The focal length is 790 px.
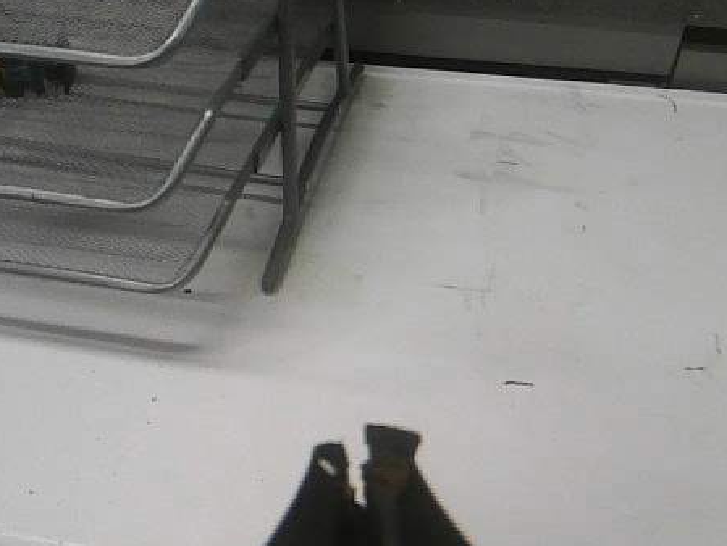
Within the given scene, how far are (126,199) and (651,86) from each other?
0.473m

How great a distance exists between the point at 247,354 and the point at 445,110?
0.298 metres

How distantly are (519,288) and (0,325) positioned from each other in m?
0.303

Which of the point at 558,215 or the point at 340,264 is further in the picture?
the point at 558,215

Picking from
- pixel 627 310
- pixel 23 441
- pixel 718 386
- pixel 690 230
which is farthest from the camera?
pixel 690 230

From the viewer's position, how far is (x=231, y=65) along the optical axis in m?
0.411

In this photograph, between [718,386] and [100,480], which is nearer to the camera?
[100,480]

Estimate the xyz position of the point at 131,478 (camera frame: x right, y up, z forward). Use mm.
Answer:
(-110, -98, 375)

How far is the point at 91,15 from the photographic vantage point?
1.278 ft

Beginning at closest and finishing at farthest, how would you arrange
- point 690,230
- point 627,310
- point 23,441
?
point 23,441 < point 627,310 < point 690,230

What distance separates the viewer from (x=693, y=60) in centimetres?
64.9

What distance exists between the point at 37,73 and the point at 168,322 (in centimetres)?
15.6

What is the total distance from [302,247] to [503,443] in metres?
0.187

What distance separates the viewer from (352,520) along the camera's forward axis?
0.091 metres

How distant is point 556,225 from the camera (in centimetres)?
53.0

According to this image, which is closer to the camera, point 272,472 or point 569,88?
point 272,472

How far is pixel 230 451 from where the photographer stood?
1.275 feet

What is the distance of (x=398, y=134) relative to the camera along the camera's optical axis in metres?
0.614

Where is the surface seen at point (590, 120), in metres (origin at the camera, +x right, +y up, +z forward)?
(0.178, 0.120, 0.632)

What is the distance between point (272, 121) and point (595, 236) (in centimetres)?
22.1

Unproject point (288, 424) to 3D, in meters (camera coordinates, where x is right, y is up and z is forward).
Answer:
(-0.038, -0.077, 0.402)

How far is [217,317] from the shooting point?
1.507ft

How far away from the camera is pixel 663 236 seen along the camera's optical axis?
1.713 ft
